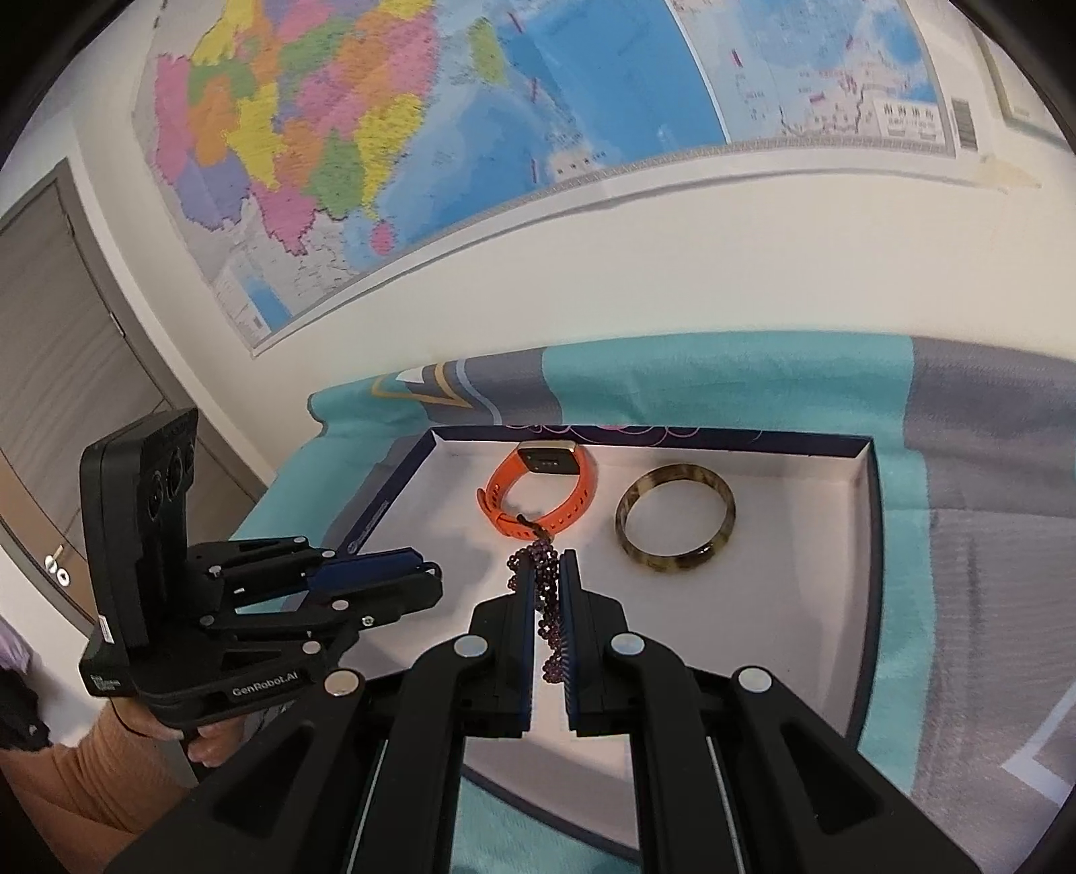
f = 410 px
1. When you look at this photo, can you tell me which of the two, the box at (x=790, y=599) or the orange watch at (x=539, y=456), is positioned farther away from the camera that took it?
orange watch
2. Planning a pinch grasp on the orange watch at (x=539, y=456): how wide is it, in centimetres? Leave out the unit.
7
